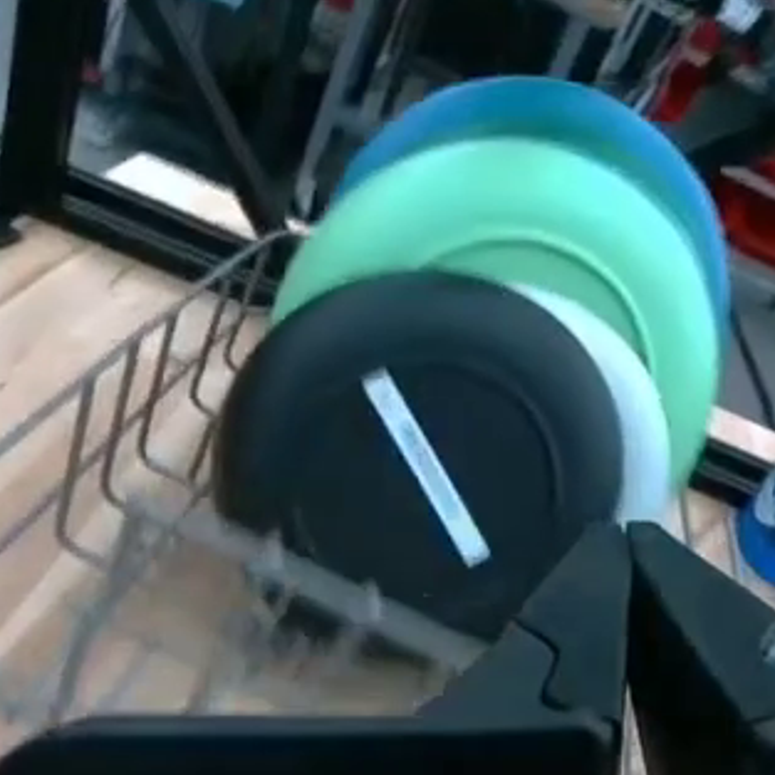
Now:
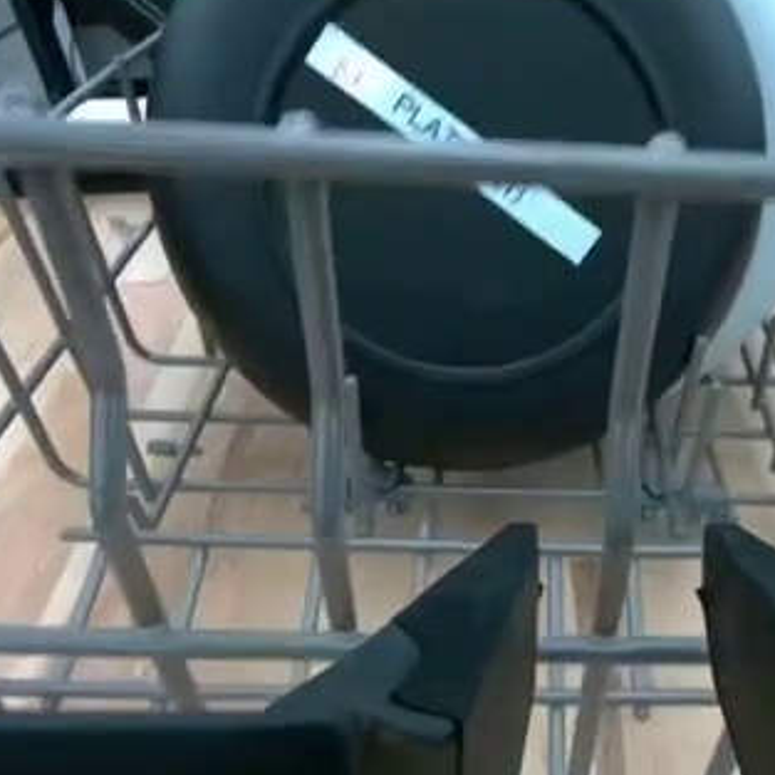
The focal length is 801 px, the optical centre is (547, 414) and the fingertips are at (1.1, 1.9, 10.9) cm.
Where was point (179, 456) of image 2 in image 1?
[144, 556]
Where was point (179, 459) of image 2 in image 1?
[143, 558]
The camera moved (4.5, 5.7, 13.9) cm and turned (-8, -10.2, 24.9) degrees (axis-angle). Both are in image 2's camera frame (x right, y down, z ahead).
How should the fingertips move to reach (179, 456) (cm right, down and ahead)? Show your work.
In image 1: (144, 556)
Lens distortion: small
Corrected for the turn = (144, 556) rotated by (8, 10.2, -24.9) degrees = (377, 554)
Shift in x = 377 - 179 = 198 px
Pixels from centre = 377 - 547 = -170 px
Depth = (focal length * move right - pixels from centre * move ahead) / shift = (801 * 4.5 - (-170) * 13.9) / 198 = (3604.5 - (-2363)) / 198 = 5967.5 / 198 = 30.1 cm
Right of the camera = (x - centre x) * depth / focal length = (179 - 547) * 30.1 / 801 = -13.8 cm
Down from the camera = (y - centre y) * depth / focal length = (456 - 414) * 30.1 / 801 = 1.6 cm
Offset = (right, down, depth) - fingertips = (-13.8, 1.6, 30.1) - (1.1, 1.9, 10.9) = (-14.9, -0.3, 19.2) cm
Is that point where the fingertips would close? no
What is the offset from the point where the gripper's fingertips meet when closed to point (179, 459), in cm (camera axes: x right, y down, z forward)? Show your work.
In image 1: (143, 558)
Lens distortion: small
Corrected for the turn = (143, 558) rotated by (8, 10.2, -24.9) degrees = (378, 556)
Shift in x = 378 - 179 = 199 px
Pixels from centre = 378 - 547 = -169 px
Depth = (focal length * move right - pixels from centre * move ahead) / shift = (801 * 4.5 - (-169) * 13.9) / 199 = (3604.5 - (-2349.1)) / 199 = 5953.6 / 199 = 29.9 cm
Right of the camera = (x - centre x) * depth / focal length = (179 - 547) * 29.9 / 801 = -13.7 cm
Down from the camera = (y - centre y) * depth / focal length = (459 - 414) * 29.9 / 801 = 1.7 cm
Offset = (right, down, depth) - fingertips = (-13.7, 1.7, 29.9) - (1.1, 1.9, 10.9) = (-14.8, -0.2, 19.0) cm
Is that point where the fingertips would close? no
